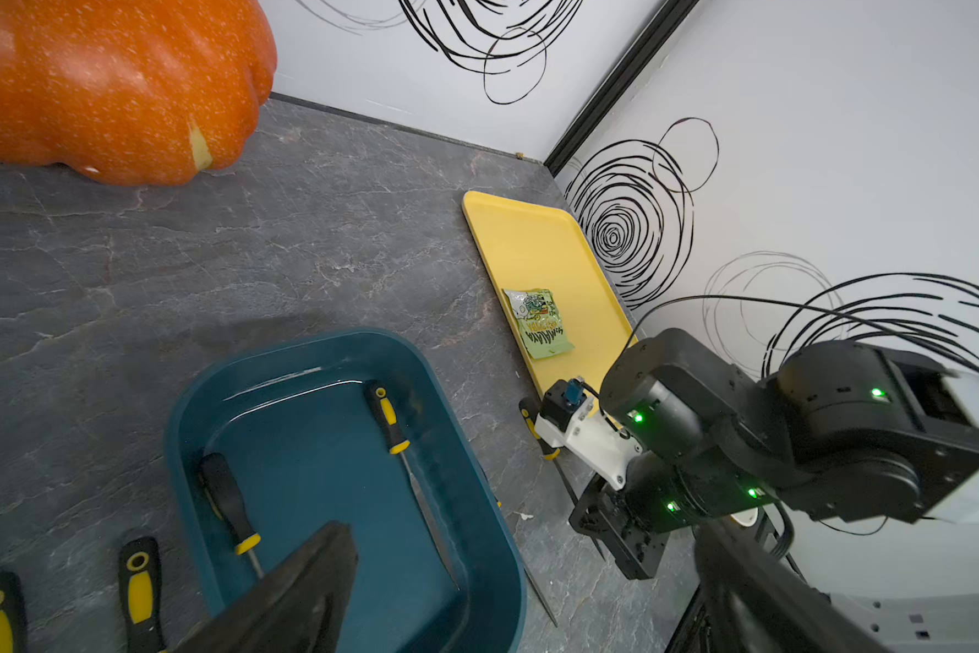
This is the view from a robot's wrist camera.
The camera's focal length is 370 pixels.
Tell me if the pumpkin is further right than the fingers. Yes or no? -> no
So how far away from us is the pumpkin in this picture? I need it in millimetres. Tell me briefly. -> 229 mm or so.
